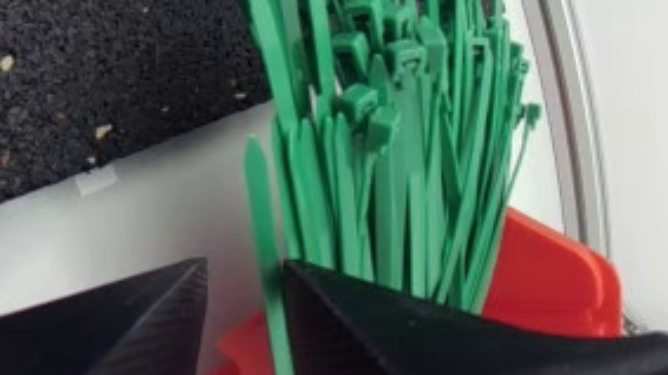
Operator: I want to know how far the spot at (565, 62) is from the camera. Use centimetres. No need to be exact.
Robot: 43 centimetres.
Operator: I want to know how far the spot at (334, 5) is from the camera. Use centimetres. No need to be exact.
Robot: Looks like 12 centimetres.
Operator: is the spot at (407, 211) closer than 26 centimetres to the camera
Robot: yes
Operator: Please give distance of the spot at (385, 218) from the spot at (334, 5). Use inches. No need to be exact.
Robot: Just about 2 inches.
